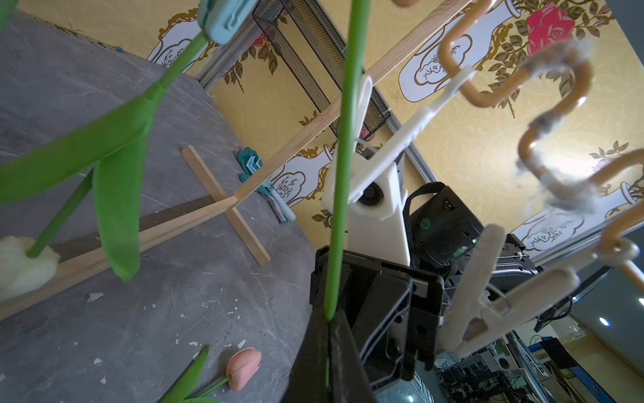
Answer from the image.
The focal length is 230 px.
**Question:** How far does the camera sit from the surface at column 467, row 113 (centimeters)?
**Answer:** I'd say 63 centimeters.

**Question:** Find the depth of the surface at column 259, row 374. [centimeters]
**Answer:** Close to 33 centimeters.

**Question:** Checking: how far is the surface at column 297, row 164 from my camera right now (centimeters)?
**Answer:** Somewhere near 75 centimeters.

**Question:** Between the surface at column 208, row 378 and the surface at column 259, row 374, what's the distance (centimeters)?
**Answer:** approx 8 centimeters

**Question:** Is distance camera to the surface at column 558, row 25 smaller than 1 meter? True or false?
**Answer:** true

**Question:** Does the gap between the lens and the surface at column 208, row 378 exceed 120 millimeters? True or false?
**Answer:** true

